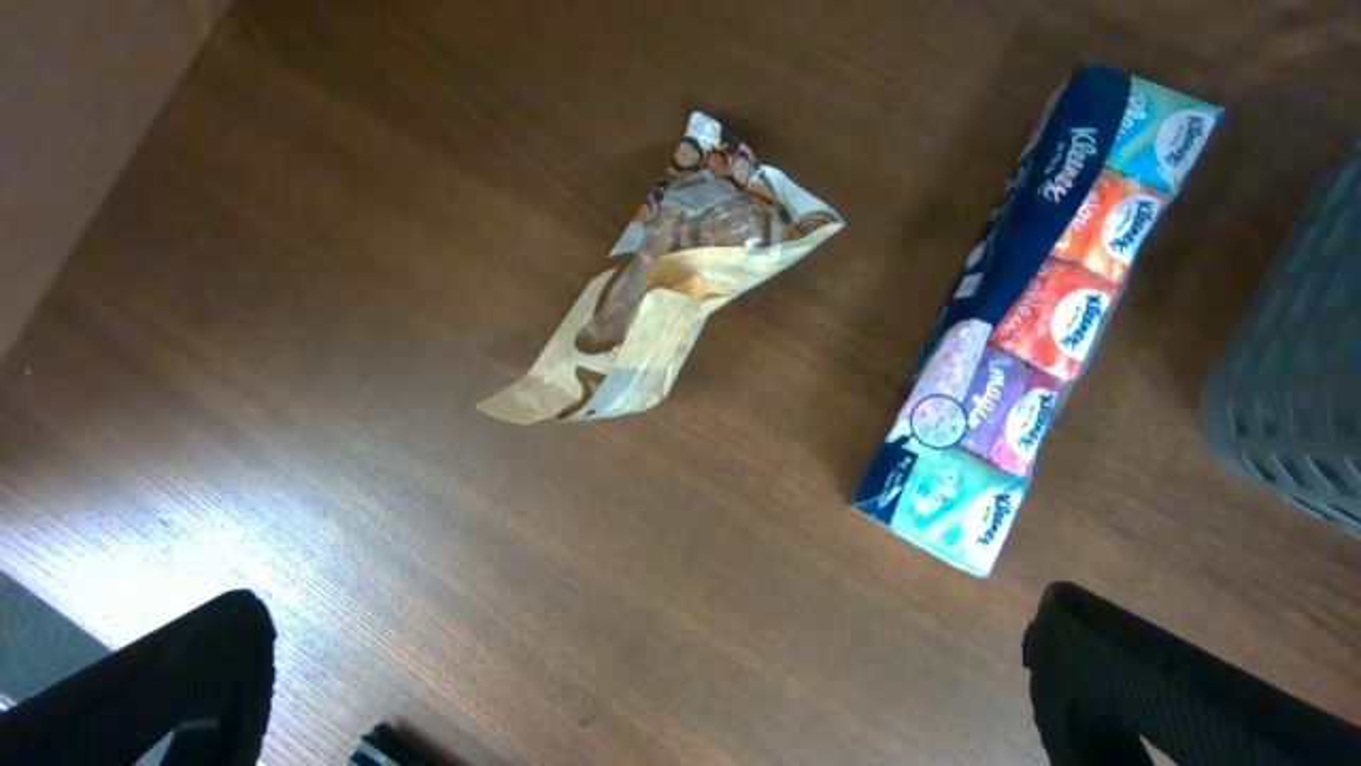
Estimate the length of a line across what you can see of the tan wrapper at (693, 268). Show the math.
Real size ≈ 16.7 cm
Edge pixels: (585, 417), (770, 165)
Apparent size = √((770 − 585)² + (417 − 165)²) = 313 px
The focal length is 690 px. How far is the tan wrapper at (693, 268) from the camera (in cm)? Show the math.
Depth = focal length × real size / apparent size = 690 × 16.7 / 313 = 36.8 cm
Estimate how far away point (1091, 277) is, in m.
0.344
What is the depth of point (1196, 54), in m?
0.407
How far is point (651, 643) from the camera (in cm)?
40.4
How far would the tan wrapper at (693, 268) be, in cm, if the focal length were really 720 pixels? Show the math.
Depth = focal length × real size / apparent size = 720 × 16.7 / 313 = 38.4 cm
